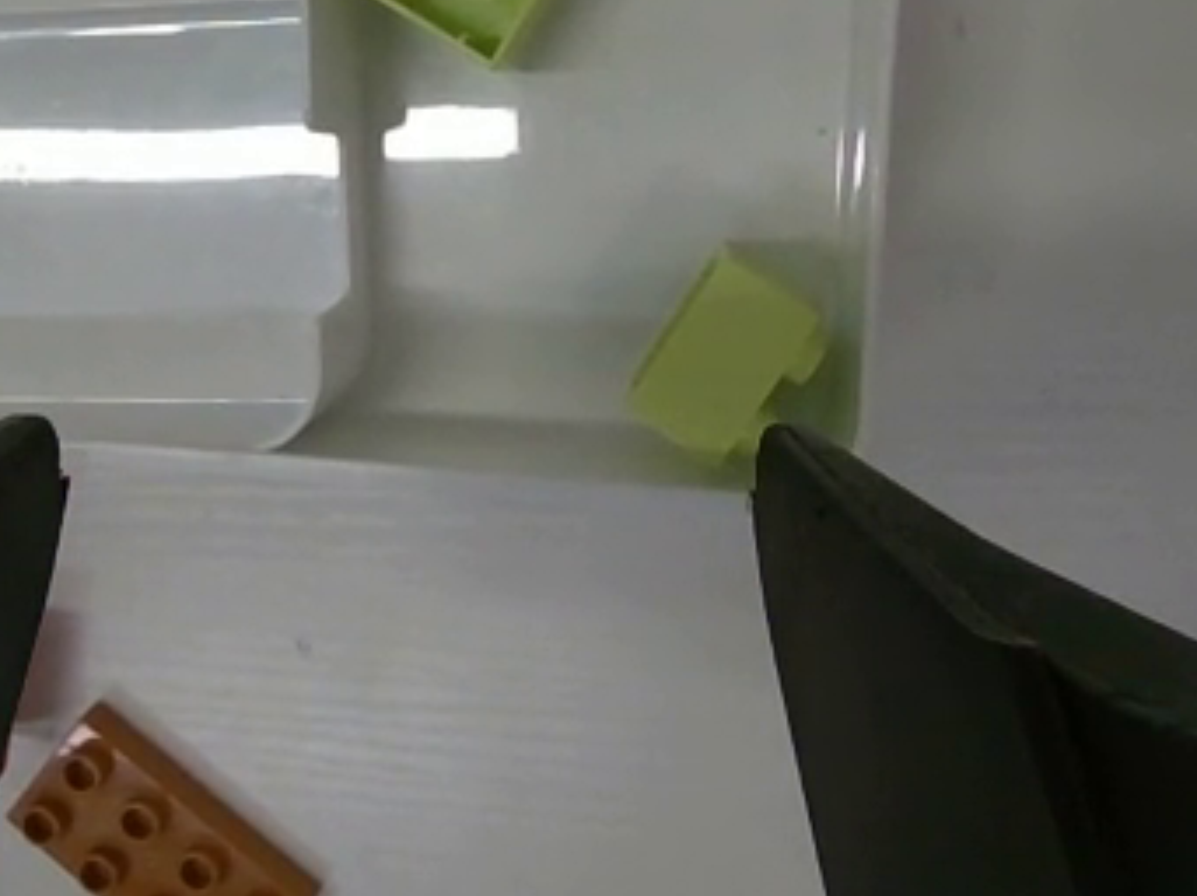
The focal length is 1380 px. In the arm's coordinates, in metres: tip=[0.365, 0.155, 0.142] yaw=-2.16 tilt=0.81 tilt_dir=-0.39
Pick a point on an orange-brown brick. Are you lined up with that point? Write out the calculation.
Orange-brown brick: at (169, 852)
Spot straight below the gripper: (559, 323)
Gap right in the picture ≈ -0.082 m
Gap up in the picture ≈ -0.115 m
Picture right, in the arm's axes = (cos(yaw), sin(yaw)) = (cos(-2.16), sin(-2.16)) = (-0.556, -0.831)
Picture up, in the arm's axes = (-sin(yaw), cos(yaw)) = (0.831, -0.556)
Move = gap right × picture right + gap up × picture up = -0.082 × (-0.556, -0.831) + (-0.115) × (0.831, -0.556) = (-0.050, 0.132) m
Target = tip + move = (0.365, 0.155) + (-0.050, 0.132) = (0.315, 0.287) m
Length of the move = √((-0.050)² + 0.132²) = 0.141 m
Lined up (within 0.02 m)? 0.141 ≥ 0.02, so no
